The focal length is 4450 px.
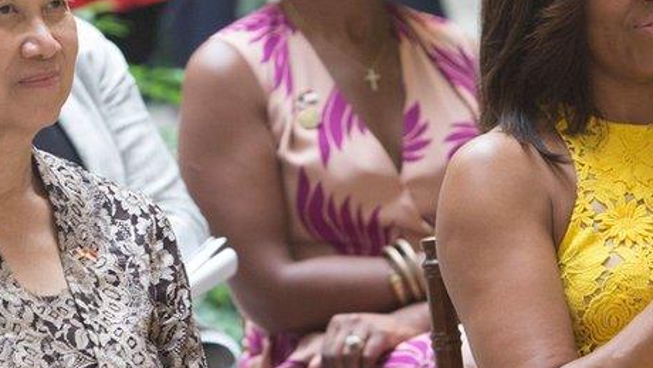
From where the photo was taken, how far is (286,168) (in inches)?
324

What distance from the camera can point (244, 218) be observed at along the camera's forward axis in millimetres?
8104

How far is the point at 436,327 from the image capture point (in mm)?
6728

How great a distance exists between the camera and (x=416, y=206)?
27.2 ft

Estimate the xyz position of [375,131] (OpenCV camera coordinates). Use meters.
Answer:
(0.09, -0.10, 8.41)

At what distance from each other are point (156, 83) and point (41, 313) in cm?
502

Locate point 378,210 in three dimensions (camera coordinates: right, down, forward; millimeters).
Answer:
(96, 50, 8249)

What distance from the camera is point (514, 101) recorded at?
6.56 m

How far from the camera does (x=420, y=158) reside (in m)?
8.34

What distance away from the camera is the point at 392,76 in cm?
859

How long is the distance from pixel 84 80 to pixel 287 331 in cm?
76

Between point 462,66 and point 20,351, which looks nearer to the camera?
point 20,351

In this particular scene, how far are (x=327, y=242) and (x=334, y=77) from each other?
1.13 feet

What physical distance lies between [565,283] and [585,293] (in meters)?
0.05

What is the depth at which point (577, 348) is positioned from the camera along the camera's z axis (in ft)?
20.5

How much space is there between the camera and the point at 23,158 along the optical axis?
19.8 ft

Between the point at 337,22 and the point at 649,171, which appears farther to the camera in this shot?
the point at 337,22

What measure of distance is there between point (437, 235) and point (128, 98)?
1.50m

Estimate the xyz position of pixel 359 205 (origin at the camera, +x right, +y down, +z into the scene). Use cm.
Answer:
(6, 4, 823)

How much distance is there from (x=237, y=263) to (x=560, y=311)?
187 cm
